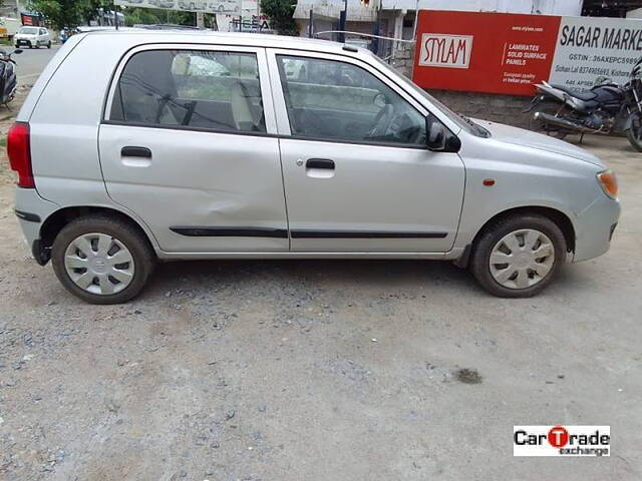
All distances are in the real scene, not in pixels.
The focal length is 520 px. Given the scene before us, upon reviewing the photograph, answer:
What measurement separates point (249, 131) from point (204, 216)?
0.64 m

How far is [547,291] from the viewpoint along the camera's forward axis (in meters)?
4.01

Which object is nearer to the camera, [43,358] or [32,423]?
[32,423]

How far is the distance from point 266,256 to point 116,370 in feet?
4.04

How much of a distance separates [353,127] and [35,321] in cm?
248

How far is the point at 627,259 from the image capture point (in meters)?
4.68

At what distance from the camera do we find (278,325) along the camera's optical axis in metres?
3.44

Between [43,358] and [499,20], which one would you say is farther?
[499,20]

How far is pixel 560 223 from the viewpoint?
12.5ft

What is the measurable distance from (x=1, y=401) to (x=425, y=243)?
273 cm

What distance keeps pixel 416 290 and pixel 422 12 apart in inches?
287

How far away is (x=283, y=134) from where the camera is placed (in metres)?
3.40

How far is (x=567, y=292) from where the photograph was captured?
13.2 feet

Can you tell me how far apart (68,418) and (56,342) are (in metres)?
0.78

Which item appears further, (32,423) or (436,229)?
(436,229)

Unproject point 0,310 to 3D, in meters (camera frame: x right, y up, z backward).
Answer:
(-2.20, -0.48, -3.57)

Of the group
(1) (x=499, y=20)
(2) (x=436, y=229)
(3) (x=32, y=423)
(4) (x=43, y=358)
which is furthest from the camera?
(1) (x=499, y=20)

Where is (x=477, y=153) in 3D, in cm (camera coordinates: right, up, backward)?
(106, 59, -351)

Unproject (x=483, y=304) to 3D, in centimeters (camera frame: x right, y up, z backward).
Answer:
(118, -46, -379)

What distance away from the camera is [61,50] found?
3379 mm

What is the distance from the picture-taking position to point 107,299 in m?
3.62

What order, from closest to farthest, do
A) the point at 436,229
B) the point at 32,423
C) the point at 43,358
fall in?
the point at 32,423
the point at 43,358
the point at 436,229

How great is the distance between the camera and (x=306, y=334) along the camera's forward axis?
3340 mm
